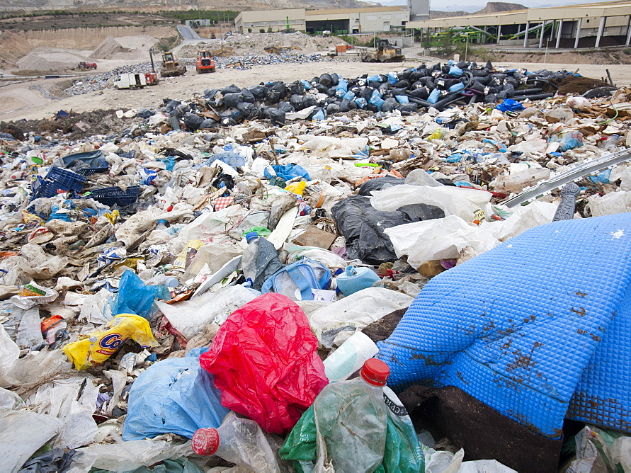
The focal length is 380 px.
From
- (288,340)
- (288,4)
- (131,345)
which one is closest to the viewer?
(288,340)

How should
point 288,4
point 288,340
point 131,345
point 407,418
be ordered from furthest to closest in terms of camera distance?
point 288,4
point 131,345
point 288,340
point 407,418

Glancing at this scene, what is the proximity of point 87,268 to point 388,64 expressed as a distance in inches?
790

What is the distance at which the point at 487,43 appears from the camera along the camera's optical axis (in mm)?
31038

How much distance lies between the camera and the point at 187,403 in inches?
62.0

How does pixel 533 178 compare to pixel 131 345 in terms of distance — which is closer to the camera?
pixel 131 345

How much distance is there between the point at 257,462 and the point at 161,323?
1500 millimetres

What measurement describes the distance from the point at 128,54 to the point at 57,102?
20.7m

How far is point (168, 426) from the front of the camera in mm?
1521

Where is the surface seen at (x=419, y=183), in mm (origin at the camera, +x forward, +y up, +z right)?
(3984, 558, 1088)

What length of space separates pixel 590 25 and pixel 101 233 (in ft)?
104

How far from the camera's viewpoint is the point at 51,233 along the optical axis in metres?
4.34

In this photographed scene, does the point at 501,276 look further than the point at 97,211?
No

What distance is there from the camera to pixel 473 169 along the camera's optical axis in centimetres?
510

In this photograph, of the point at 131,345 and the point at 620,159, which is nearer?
the point at 131,345

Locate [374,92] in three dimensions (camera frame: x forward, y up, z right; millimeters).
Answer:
(10706, 4050, 1672)

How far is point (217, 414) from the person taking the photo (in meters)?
1.57

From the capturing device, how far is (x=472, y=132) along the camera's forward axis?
7.03m

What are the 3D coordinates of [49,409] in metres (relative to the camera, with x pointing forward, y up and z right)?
(1.90, -0.87, -1.33)

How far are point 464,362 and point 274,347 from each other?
0.75 m

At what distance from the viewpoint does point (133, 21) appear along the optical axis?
158 ft

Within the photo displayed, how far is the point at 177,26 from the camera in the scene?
44246 millimetres

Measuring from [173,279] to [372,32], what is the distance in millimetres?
44823
